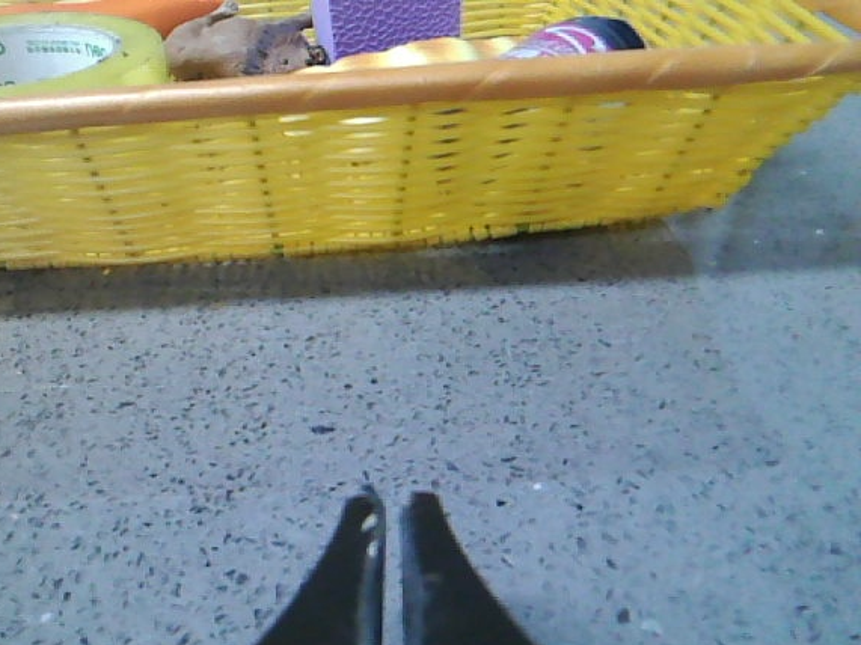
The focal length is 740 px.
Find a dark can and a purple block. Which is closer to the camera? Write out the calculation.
Dark can: at (591, 33), depth ≈ 26.0 cm
Purple block: at (350, 26), depth ≈ 32.1 cm
Depths: 26.0 < 32.1
Closer: dark can
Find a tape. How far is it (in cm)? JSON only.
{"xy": [32, 53], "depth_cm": 30.1}
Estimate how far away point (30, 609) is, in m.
0.153
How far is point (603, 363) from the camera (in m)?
0.210
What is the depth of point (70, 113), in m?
0.185
